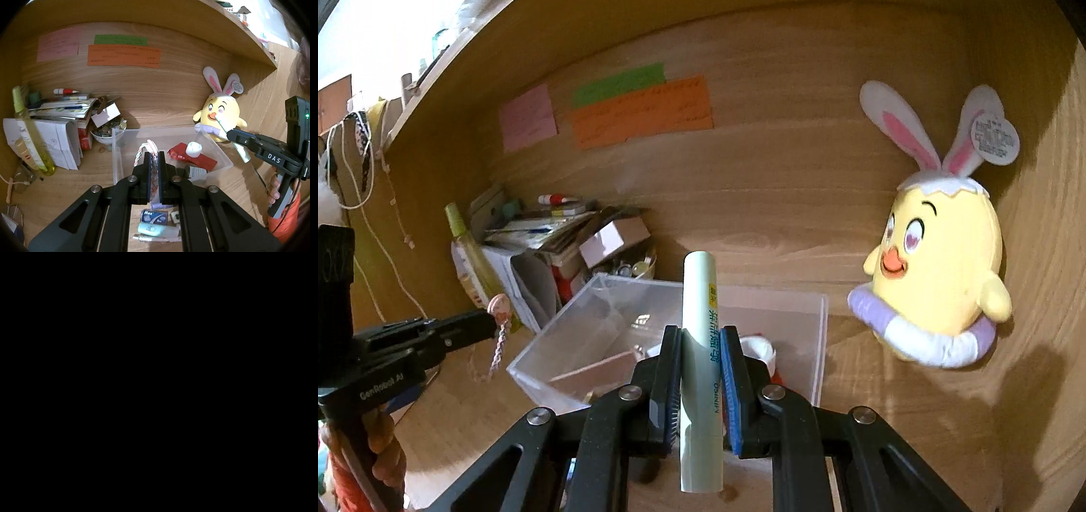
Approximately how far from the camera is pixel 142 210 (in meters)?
0.187

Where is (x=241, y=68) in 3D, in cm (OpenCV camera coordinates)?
(34.2, -22.8, 34.1)

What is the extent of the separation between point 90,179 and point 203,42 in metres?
0.525

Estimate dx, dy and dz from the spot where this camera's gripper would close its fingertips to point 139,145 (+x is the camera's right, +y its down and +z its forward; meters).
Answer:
(-0.041, 0.020, 0.186)

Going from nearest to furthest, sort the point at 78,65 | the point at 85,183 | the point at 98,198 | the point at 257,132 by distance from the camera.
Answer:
1. the point at 98,198
2. the point at 85,183
3. the point at 78,65
4. the point at 257,132

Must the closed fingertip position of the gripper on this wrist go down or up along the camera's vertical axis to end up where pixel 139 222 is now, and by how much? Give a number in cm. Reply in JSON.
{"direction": "down", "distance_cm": 14.8}

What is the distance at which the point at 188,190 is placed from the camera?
65 mm

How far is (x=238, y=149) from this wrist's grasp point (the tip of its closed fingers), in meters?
0.154

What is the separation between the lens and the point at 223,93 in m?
0.378

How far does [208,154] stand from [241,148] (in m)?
0.152

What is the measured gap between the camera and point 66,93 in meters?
0.258

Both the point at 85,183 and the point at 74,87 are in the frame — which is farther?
the point at 74,87

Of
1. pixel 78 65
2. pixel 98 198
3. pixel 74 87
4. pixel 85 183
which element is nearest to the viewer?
pixel 98 198

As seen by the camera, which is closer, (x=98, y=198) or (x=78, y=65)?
(x=98, y=198)

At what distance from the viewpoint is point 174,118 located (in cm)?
45.5

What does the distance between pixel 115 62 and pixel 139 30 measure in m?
0.113

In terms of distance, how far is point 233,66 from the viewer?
37.3 cm

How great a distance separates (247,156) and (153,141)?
9.19 inches

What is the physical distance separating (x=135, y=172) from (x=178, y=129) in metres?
0.249

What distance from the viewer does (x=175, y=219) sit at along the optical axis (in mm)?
169

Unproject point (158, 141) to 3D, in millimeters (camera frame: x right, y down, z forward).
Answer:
(10, 44, 327)

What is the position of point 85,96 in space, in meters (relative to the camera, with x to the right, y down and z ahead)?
(-0.176, -0.073, 0.261)

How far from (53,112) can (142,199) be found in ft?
0.828

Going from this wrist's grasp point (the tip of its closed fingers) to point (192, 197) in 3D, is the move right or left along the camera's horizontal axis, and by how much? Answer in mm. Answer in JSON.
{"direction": "right", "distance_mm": 23}

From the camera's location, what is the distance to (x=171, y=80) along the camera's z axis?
36.8 cm

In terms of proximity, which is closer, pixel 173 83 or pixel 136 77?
pixel 136 77

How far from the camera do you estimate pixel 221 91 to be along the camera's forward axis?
0.386m
